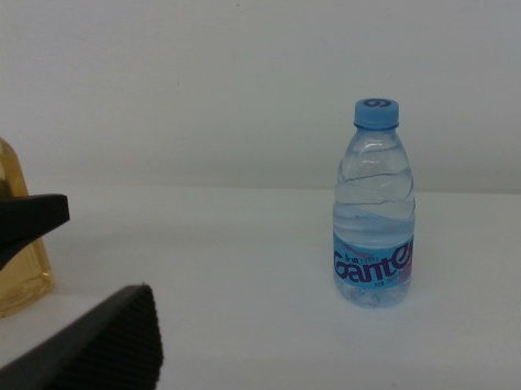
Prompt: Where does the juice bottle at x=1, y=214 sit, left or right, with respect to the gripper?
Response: Left

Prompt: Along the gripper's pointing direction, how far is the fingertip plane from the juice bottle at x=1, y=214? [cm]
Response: 21.0 centimetres

